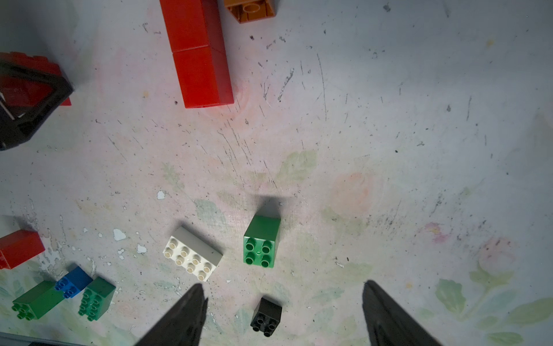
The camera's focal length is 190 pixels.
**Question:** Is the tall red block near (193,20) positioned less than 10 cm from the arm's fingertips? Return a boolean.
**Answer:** False

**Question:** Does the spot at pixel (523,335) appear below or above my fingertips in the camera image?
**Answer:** Below

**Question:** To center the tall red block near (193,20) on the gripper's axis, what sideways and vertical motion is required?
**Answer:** Left by 6.6 cm, up by 12.1 cm

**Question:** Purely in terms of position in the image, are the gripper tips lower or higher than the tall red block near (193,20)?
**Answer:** Lower

